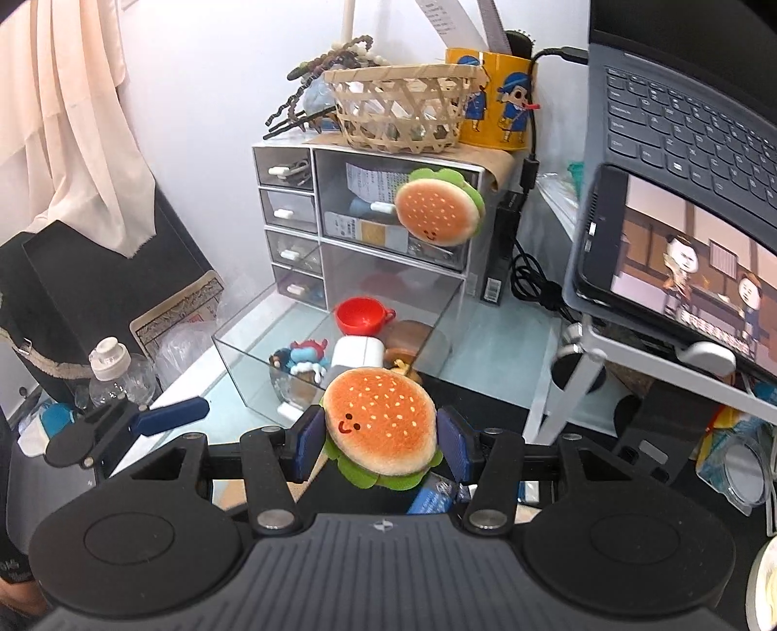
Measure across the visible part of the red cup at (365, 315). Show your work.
True size ≈ 6.1 cm
Endpoints: (333, 314), (395, 317)
Apparent size = √((395 − 333)² + (317 − 314)²) = 62 px
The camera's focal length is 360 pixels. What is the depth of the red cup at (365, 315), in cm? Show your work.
Depth = focal length × true size ÷ apparent size = 360 × 6.1 ÷ 62 = 35.4 cm
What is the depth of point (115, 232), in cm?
58.1
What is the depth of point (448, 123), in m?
0.23
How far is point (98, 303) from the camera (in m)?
0.55
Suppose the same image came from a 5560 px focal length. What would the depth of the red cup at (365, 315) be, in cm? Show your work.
Depth = focal length × true size ÷ apparent size = 5560 × 6.1 ÷ 62 = 547.0 cm
